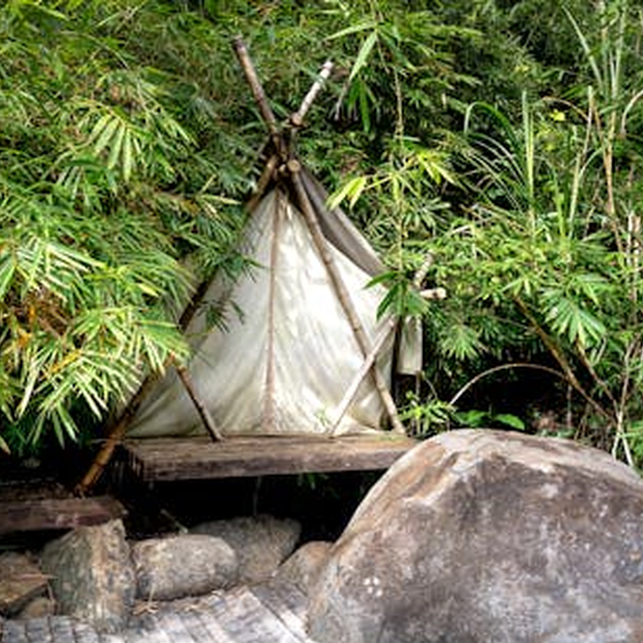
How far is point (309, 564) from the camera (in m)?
3.406
